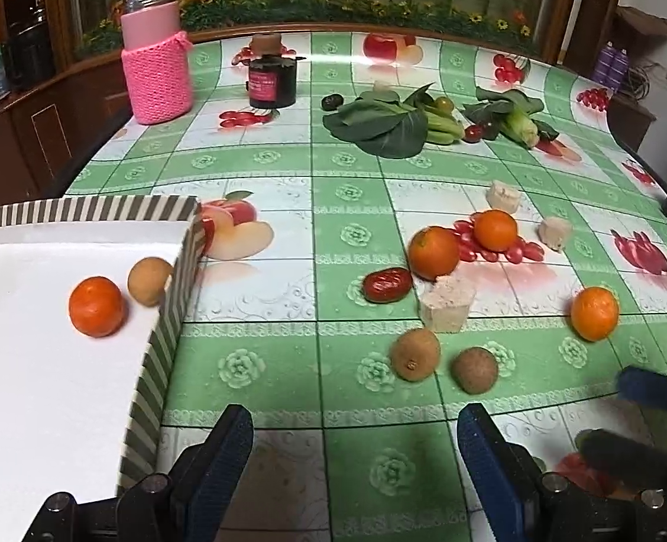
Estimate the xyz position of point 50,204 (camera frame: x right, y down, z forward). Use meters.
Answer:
(-0.200, -0.054, 0.198)

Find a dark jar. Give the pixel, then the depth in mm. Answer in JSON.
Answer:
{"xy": [273, 82], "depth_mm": 375}

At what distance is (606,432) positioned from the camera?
0.099 metres

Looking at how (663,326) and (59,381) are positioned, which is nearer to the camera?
(59,381)

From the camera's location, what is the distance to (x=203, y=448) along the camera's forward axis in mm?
85

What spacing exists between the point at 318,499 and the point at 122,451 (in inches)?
3.18

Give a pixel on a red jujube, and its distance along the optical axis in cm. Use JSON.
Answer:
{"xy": [387, 285], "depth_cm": 19.6}

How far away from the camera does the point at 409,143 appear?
0.327m

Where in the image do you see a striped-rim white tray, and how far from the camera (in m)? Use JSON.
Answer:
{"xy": [168, 306], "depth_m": 0.158}

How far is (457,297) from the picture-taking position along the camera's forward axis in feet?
0.608

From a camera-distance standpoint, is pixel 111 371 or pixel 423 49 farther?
pixel 423 49

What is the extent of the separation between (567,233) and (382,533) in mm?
243

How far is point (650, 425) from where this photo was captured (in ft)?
0.479

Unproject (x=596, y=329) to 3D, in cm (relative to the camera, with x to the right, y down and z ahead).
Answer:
(16.0, 3.1, 17.8)

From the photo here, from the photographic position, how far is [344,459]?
14.2 centimetres

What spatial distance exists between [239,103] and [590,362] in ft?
1.481

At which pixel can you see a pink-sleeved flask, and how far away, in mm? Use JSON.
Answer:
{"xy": [155, 60], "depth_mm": 319}

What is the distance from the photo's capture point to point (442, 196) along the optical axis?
284 millimetres

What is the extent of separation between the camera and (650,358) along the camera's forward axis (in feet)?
0.603

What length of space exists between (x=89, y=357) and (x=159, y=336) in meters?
0.061

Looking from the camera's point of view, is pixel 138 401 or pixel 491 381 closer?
pixel 138 401

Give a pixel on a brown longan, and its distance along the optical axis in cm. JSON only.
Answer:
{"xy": [149, 280], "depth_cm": 17.7}
